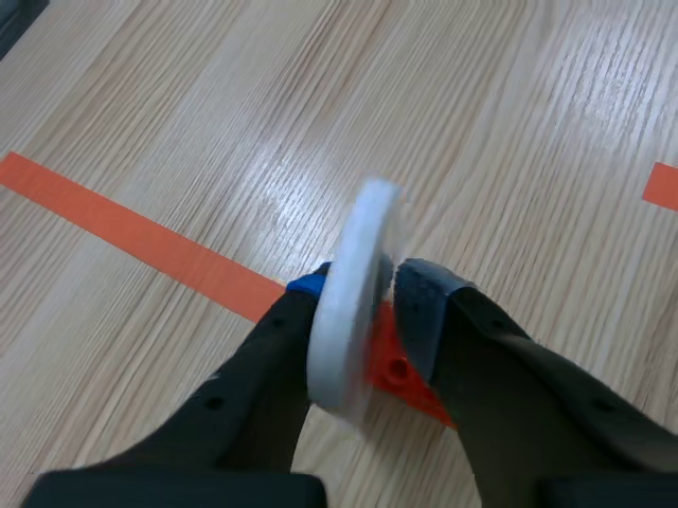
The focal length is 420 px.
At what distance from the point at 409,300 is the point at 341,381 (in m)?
0.040

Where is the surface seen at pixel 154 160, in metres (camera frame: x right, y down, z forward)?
(-0.108, -0.058, 0.236)

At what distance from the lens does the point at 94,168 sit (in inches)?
9.59

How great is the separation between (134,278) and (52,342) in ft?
0.173

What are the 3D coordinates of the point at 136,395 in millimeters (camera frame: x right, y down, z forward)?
(-96, 62, 192)

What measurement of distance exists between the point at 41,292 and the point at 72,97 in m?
0.132

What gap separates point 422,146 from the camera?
20.2 centimetres

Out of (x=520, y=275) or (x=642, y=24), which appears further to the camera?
(x=642, y=24)

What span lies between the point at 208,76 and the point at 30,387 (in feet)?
0.638

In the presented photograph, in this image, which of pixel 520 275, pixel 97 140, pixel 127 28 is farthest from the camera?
pixel 127 28

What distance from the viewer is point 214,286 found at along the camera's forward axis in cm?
20.2

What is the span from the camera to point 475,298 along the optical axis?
0.102 metres

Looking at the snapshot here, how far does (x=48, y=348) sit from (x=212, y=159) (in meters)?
0.129

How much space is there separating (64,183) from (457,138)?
0.225 meters

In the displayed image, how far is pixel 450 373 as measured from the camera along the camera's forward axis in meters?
0.105

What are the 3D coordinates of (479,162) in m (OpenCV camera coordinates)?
(0.064, -0.047, 0.194)

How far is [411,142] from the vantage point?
0.205 meters

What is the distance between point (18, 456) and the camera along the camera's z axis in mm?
194

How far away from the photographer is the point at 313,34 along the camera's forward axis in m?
0.241

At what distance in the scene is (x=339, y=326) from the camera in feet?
0.302

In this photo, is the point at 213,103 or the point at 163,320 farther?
the point at 213,103

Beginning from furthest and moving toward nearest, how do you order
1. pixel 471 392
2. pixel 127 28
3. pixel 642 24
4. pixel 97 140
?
pixel 127 28
pixel 97 140
pixel 642 24
pixel 471 392
